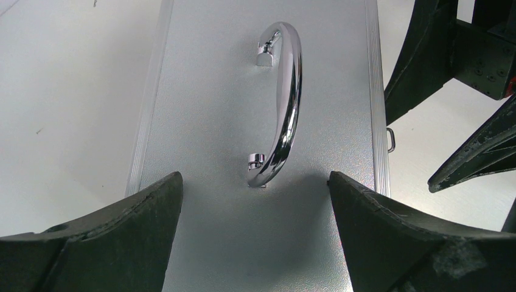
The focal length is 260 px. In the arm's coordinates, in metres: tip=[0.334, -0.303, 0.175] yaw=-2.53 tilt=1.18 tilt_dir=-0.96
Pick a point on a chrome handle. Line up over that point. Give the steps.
Chrome handle: pixel (266, 165)
Where the gripper would land: (256, 178)
Error right in the image ≈ 0.005 m
Error up in the image ≈ 0.002 m
Image right, in the arm's axes = (cos(yaw), sin(yaw)) = (cos(-2.53), sin(-2.53)) = (-0.819, -0.574)
Image up, in the arm's axes = (-sin(yaw), cos(yaw)) = (0.574, -0.819)
Move = error right × image right + error up × image up = 0.005 × (-0.819, -0.574) + 0.002 × (0.574, -0.819) = (-0.003, -0.005) m
New position = tip + move = (0.334, -0.303) + (-0.003, -0.005) = (0.331, -0.308) m
Distance to move = √((-0.003)² + (-0.005)²) = 0.006 m
Already lined up (within 0.02 m)? 0.006 < 0.02, so yes
